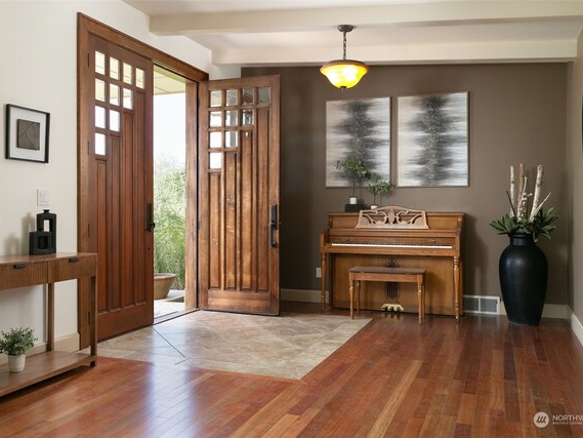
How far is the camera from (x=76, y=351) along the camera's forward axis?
4216mm

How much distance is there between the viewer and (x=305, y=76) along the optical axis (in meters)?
6.72

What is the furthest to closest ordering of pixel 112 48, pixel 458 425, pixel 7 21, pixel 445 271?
pixel 445 271, pixel 112 48, pixel 7 21, pixel 458 425

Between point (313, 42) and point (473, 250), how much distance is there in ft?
8.92

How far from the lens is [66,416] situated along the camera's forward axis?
2879 mm

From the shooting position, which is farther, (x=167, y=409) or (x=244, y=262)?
(x=244, y=262)

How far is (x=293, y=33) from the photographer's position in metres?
5.39

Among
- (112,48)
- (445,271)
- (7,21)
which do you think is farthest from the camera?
(445,271)

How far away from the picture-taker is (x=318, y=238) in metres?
6.69

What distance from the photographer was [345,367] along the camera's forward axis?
12.6 ft

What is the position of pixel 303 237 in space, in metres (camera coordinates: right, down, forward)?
(0.14, 0.22, 6.76)

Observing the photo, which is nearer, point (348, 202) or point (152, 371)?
point (152, 371)

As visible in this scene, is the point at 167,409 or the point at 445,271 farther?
the point at 445,271

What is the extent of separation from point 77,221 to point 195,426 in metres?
2.12

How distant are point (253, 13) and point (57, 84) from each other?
173 centimetres

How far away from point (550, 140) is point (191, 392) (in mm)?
4474

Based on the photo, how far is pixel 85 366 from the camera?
3799mm

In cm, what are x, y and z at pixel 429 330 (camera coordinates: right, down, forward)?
(122, 99, 508)

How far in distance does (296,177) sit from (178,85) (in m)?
2.03

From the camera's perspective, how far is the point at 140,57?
5.02 m

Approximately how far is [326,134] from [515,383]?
12.4 feet

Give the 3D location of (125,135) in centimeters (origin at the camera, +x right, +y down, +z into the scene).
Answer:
(-140, -70, 480)

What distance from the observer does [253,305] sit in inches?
230
